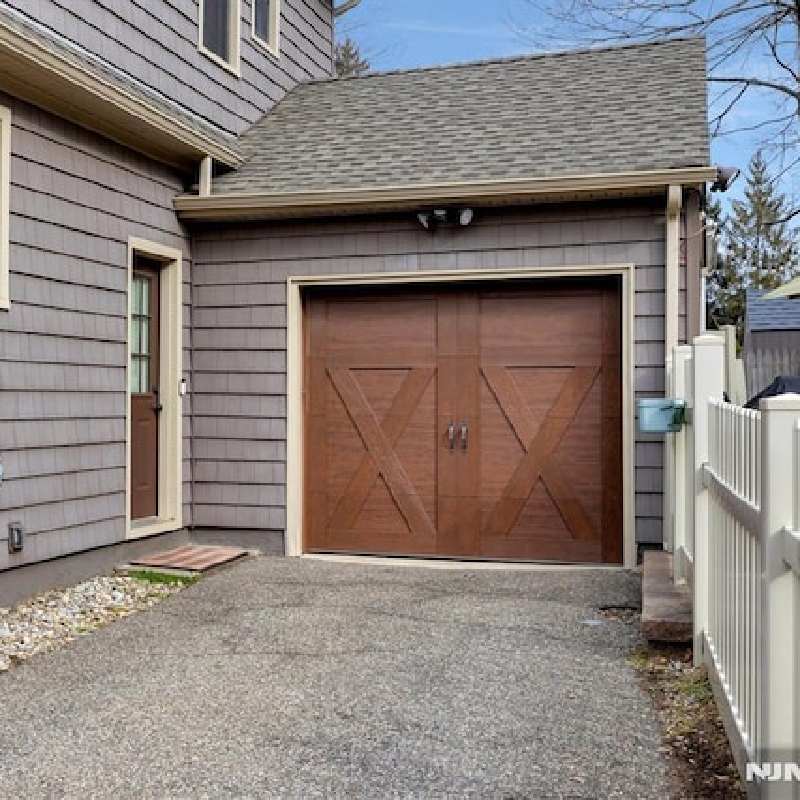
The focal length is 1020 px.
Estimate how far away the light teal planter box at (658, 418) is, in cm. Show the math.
Endpoints: (636, 415), (684, 415)
True size ≈ 25.0 cm
Size in the image = 684 − 636 = 48 px
Depth = focal length × true size ÷ size in the image = 1020 × 25.0 ÷ 48 = 531.2 cm
